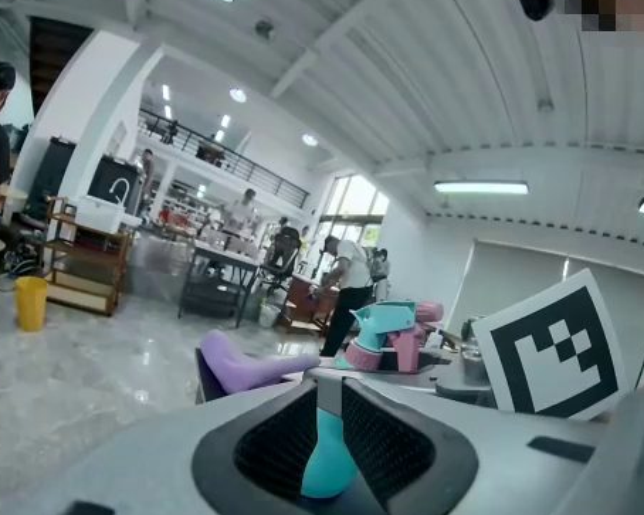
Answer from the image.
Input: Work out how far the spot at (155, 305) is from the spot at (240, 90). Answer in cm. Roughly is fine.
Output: 267
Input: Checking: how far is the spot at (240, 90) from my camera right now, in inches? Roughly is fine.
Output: 87
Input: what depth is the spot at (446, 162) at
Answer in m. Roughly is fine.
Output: 2.36
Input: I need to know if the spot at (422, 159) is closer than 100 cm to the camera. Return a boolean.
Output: false
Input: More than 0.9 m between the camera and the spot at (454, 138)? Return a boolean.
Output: true
